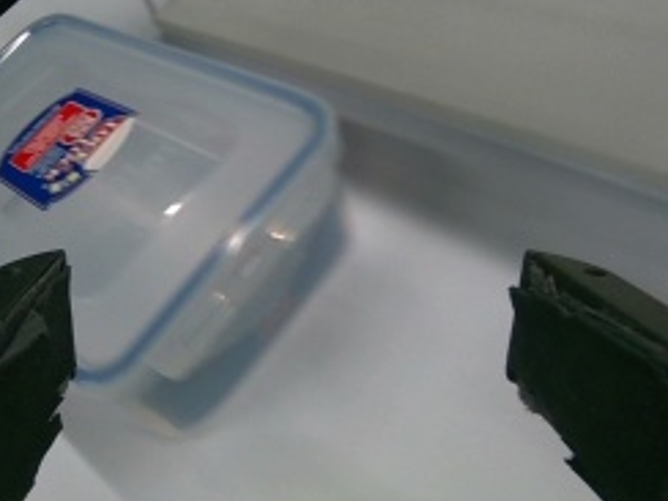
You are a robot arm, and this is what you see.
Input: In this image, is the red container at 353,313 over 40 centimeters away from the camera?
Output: I can't see the red container here.
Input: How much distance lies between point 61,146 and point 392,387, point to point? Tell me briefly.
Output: Around 15 centimeters, point to point.
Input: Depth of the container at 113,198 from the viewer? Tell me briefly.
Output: It's roughly 19 centimeters from the lens.
